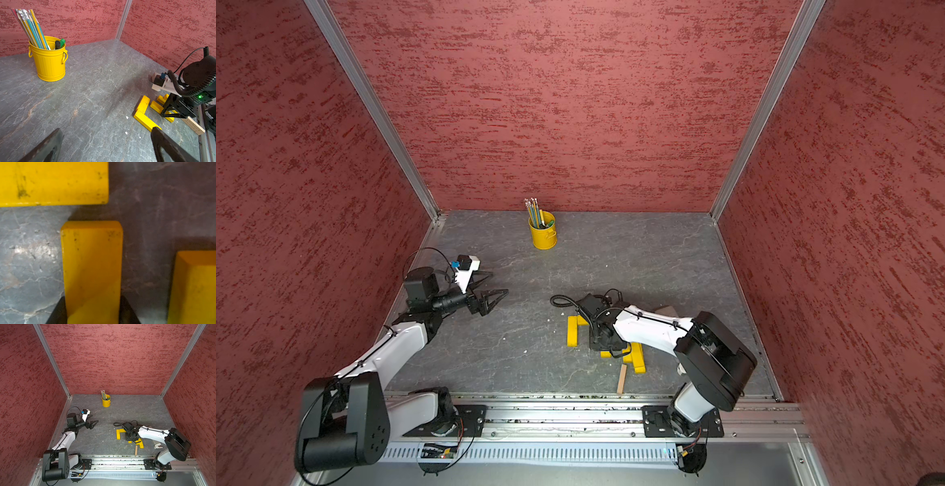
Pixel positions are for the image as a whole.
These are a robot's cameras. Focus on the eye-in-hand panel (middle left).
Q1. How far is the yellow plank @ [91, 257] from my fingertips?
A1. It's 4.0 centimetres.

